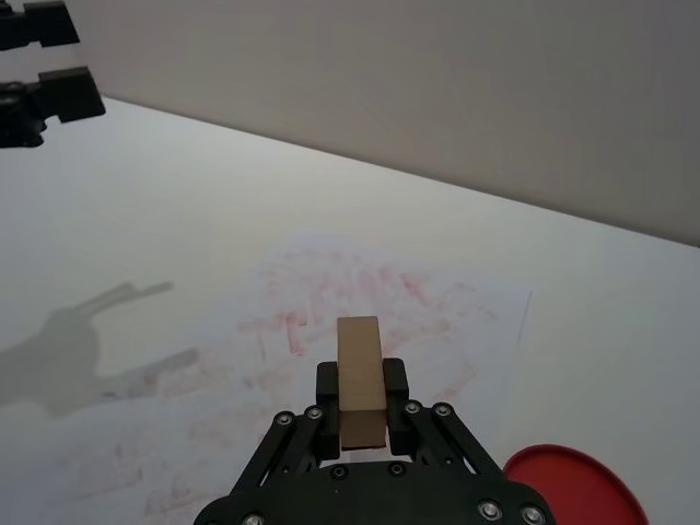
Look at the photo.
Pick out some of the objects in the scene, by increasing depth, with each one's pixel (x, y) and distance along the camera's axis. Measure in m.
red plate: [578, 489]; 0.203 m
white paper sheet: [159, 459]; 0.212 m

